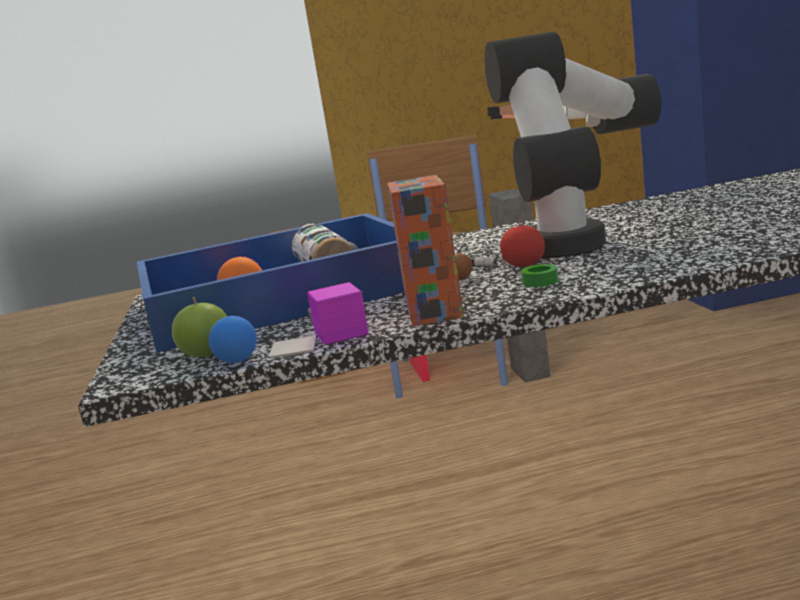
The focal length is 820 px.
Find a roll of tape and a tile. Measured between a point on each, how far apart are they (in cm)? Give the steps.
Roll of tape: at (539, 275), depth ~ 109.1 cm
Tile: at (293, 347), depth ~ 99.8 cm
Gap across the image ~ 33.0 cm
Depth gap = 109.1 - 99.8 = 9.3 cm
Total distance = sqrt(gap across the image**2 + depth gap**2) = sqrt(33.0**2 + 9.3**2) = 34.3 cm
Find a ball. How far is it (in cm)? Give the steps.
Pixel: (232, 339)
Edges: (209, 339), (256, 339)
Span in the image = 256 - 209 = 47 px
True span ~ 5.4 cm
Distance = focal length * true span / span in the image = 820 * 5.4 / 47 = 94.2 cm
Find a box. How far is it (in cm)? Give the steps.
Pixel: (426, 249)
Edges: (415, 178), (438, 321)
Span in the image = sqrt((438 - 415)**2 + (321 - 178)**2) = 145 px
True span ~ 18.1 cm
Distance = focal length * true span / span in the image = 820 * 18.1 / 145 = 102.4 cm
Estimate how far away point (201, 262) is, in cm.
135.9
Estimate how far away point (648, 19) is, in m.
3.344
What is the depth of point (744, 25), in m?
3.036
